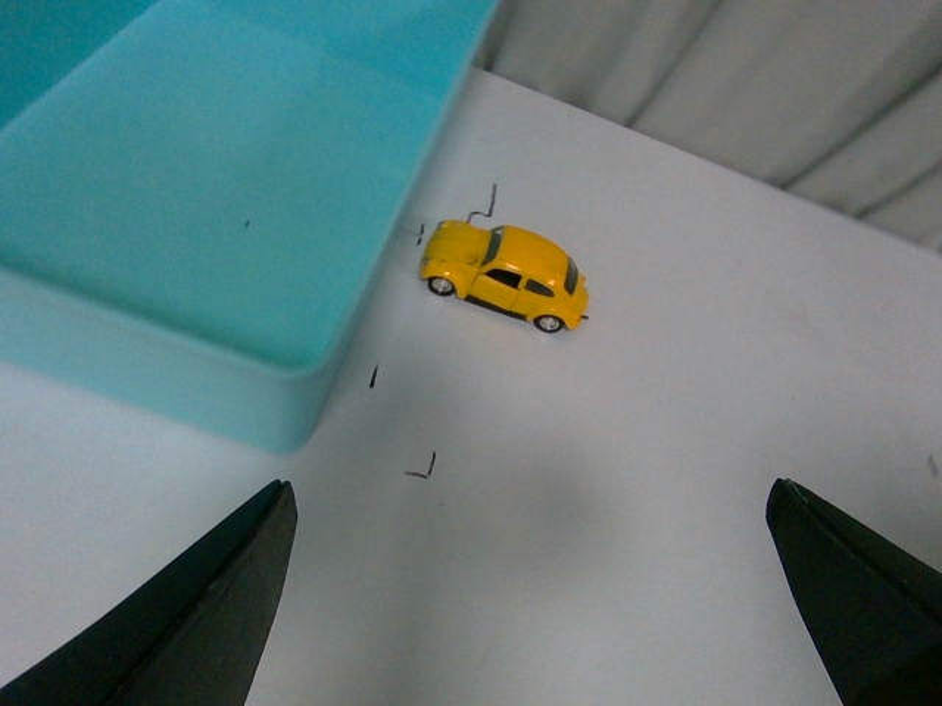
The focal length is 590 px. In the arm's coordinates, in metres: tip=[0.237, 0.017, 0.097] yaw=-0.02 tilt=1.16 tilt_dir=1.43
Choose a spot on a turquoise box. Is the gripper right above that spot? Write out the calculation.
Turquoise box: pixel (193, 250)
Where the gripper would land: (363, 654)
Gap right in the image ≈ -0.116 m
Gap up in the image ≈ 0.190 m
Image right, in the arm's axes = (cos(yaw), sin(yaw)) = (cos(-0.02), sin(-0.02)) = (1.000, -0.020)
Image up, in the arm's axes = (-sin(yaw), cos(yaw)) = (0.020, 1.000)
Move = gap right * image right + gap up * image up = -0.116 * (1.000, -0.020) + 0.190 * (0.020, 1.000) = (-0.112, 0.192) m
Target = tip + move = (0.237, 0.017) + (-0.112, 0.192) = (0.125, 0.209) m
Length of the move = sqrt((-0.112)^2 + 0.192^2) = 0.222 m
Lined up (within 0.02 m)? 0.222 >= 0.02, so no
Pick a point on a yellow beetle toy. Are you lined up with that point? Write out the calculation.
Yellow beetle toy: pixel (504, 275)
Where the gripper would land: (363, 654)
Gap right in the image ≈ 0.053 m
Gap up in the image ≈ 0.198 m
Image right, in the arm's axes = (cos(yaw), sin(yaw)) = (cos(-0.02), sin(-0.02)) = (1.000, -0.020)
Image up, in the arm's axes = (-sin(yaw), cos(yaw)) = (0.020, 1.000)
Move = gap right * image right + gap up * image up = 0.053 * (1.000, -0.020) + 0.198 * (0.020, 1.000) = (0.057, 0.197) m
Target = tip + move = (0.237, 0.017) + (0.057, 0.197) = (0.294, 0.214) m
Length of the move = sqrt(0.057^2 + 0.197^2) = 0.205 m
Lined up (within 0.02 m)? 0.205 >= 0.02, so no
